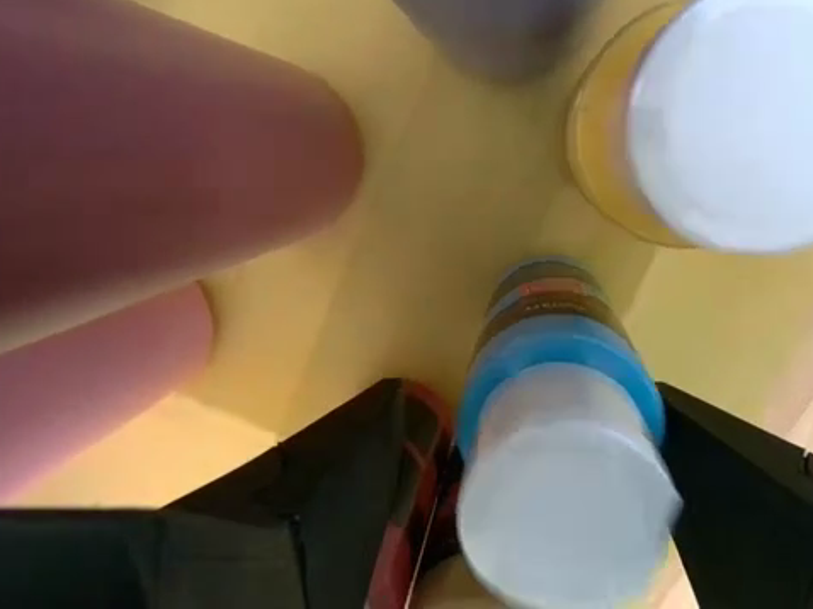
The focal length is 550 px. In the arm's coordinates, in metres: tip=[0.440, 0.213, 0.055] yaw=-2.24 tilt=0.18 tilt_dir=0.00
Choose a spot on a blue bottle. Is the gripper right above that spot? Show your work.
Blue bottle: pixel (558, 421)
Where the gripper would land: (520, 404)
Gap right in the image ≈ 0.005 m
Gap up in the image ≈ 0.016 m, ignoring height (the point only appears below the landing spot because of the viewpoint)
Image right, in the arm's axes = (cos(yaw), sin(yaw)) = (cos(-2.24), sin(-2.24)) = (-0.620, -0.784)
Image up, in the arm's axes = (-sin(yaw), cos(yaw)) = (0.784, -0.620)
Move = gap right * image right + gap up * image up = 0.005 * (-0.620, -0.784) + 0.016 * (0.784, -0.620) = (0.009, -0.014) m
Goal = tip + move = (0.440, 0.213) + (0.009, -0.014) = (0.449, 0.199) m
Length of the move = sqrt(0.009^2 + (-0.014)^2) = 0.017 m
Lined up (within 0.02 m)? 0.017 < 0.02, so yes
